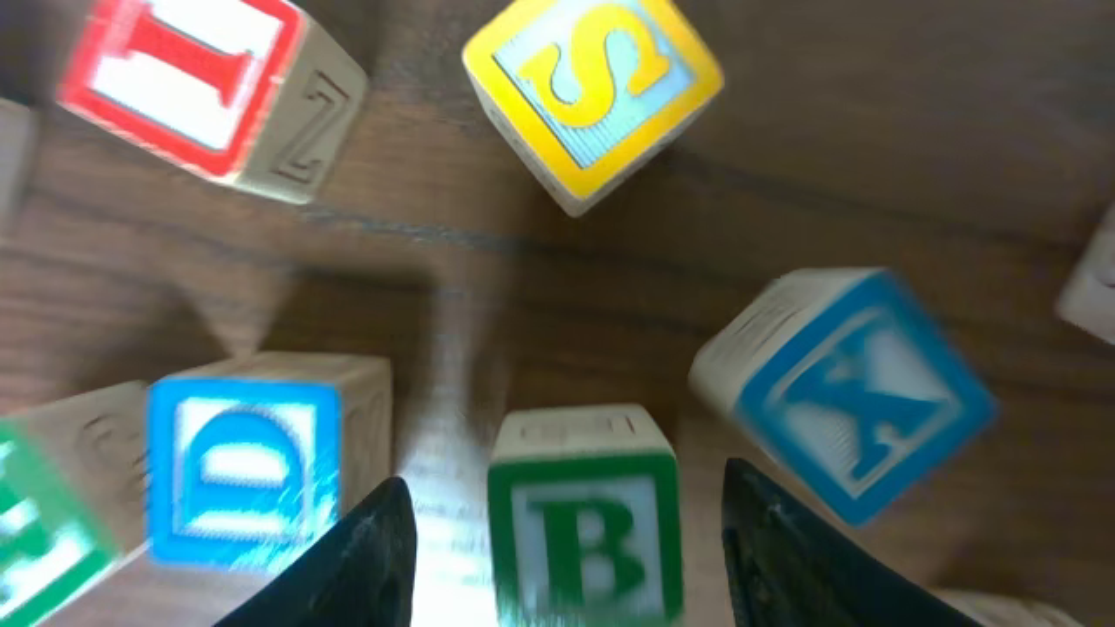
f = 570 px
In this photo, would you say the green cube near (582,472) is down or up from the yellow cube near (594,70)?

down

Which is it in the photo: is the green cube near (582,472) to the left or to the right of the blue cube near (833,373)?

left

Quick one: the blue cube near (833,373) narrower than 7 cm?

yes

To reach the yellow cube near (594,70) in this image, which way should the blue cube near (833,373) go vertically?

up

